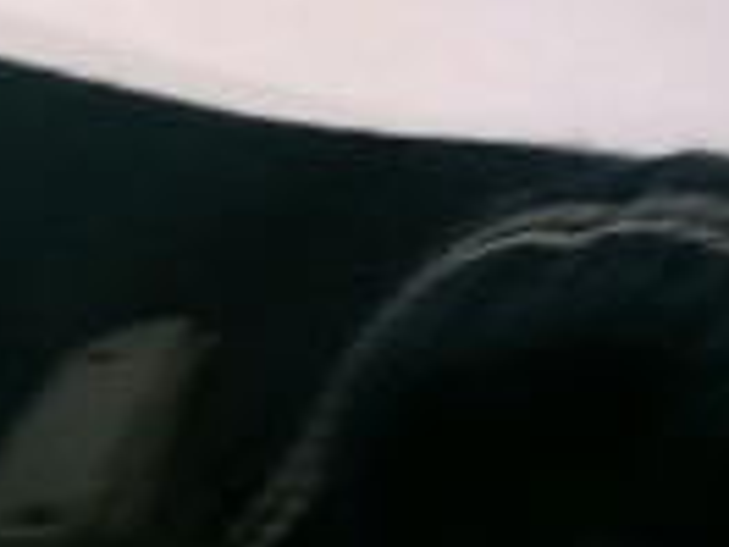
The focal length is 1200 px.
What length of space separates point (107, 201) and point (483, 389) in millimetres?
79

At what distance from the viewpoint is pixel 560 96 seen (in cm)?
16.9

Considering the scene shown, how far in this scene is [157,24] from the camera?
18.3 cm

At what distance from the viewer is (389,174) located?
0.16 m

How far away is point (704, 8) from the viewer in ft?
0.57

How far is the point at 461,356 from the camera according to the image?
0.11m

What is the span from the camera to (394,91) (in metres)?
0.17

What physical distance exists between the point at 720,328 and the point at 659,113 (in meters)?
0.07

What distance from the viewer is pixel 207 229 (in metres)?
0.17

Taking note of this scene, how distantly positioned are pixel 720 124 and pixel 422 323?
0.07m

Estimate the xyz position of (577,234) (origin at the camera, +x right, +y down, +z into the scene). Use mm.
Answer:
(20, -3, 112)

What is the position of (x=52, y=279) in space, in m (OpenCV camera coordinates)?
(-0.043, 0.001, 0.166)

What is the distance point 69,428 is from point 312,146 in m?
0.08

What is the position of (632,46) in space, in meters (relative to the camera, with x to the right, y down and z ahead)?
(0.038, -0.031, 0.171)

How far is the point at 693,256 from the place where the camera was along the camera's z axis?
105 mm

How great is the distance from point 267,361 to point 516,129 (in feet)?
0.16

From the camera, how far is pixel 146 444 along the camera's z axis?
0.09m
